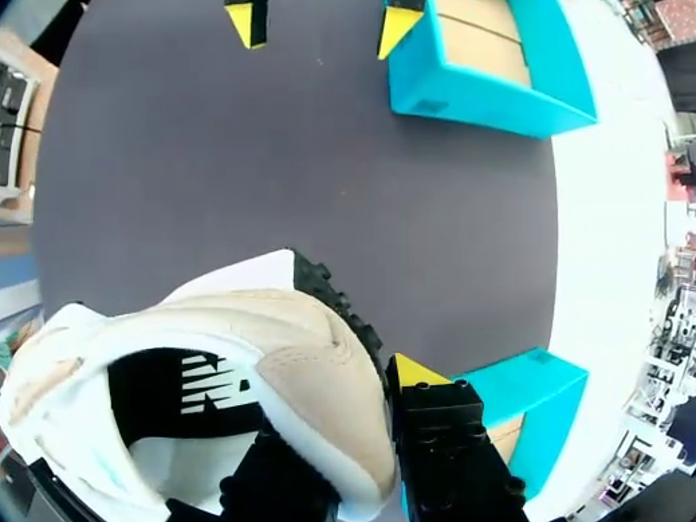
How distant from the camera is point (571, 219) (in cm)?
43.3

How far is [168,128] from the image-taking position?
11.63 inches

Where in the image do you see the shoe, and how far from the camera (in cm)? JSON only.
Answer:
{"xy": [228, 345], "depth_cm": 6.8}

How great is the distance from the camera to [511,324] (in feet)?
1.41

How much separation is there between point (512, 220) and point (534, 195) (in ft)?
0.24

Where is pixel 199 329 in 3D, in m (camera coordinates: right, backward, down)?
(-0.043, -0.071, 0.019)

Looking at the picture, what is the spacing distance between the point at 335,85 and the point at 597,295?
70.9 cm

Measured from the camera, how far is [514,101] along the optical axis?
0.26 metres

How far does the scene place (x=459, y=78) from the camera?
23.0 cm

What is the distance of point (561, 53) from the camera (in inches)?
10.83

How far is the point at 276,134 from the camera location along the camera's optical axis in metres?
0.33

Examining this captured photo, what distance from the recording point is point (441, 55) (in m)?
0.21

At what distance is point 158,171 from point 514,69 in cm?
60.6

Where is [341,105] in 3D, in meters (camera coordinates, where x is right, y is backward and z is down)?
(-0.013, -0.334, -0.205)

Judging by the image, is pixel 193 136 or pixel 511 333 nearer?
pixel 193 136

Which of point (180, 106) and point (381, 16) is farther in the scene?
point (381, 16)

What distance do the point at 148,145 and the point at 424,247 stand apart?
41.6 centimetres

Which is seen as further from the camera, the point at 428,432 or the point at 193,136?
the point at 193,136
